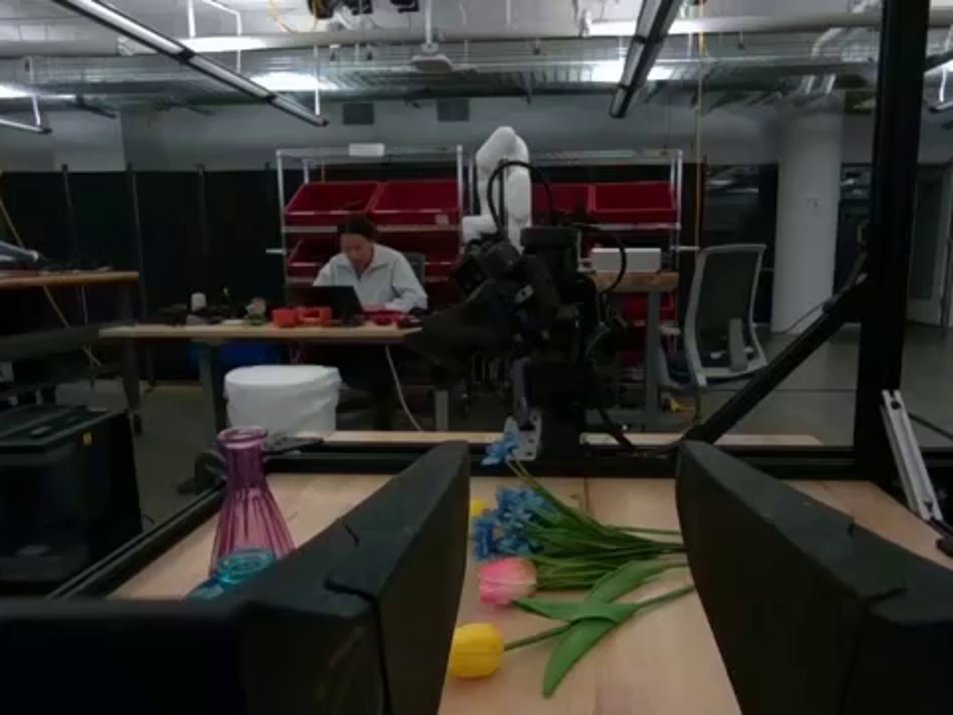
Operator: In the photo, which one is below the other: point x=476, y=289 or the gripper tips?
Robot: the gripper tips
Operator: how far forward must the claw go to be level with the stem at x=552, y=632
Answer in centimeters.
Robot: 27.2 centimeters
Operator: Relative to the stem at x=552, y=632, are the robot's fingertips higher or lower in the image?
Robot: higher
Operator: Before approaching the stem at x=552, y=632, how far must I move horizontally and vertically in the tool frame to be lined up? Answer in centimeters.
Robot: right: 0.9 centimeters, down: 28.5 centimeters
